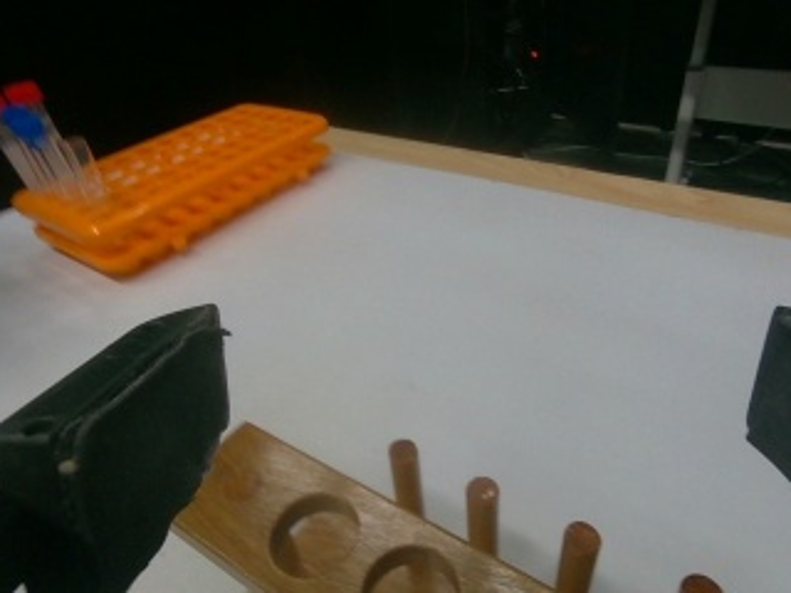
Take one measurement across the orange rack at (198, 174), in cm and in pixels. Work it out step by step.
Actual size ≈ 23.0 cm
Edges: (50, 243), (314, 137)
Size in pixels = √((314 - 50)² + (243 - 137)²) = 284 px
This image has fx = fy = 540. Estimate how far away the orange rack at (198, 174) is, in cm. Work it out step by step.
Distance from the camera = focal length · actual size / size in pixels = 540 · 23.0 / 284 = 43.7 cm
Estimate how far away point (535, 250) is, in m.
0.39
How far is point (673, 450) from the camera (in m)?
0.25
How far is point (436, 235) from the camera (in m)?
0.41
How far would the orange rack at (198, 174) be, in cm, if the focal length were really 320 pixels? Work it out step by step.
Distance from the camera = focal length · actual size / size in pixels = 320 · 23.0 / 284 = 25.9 cm
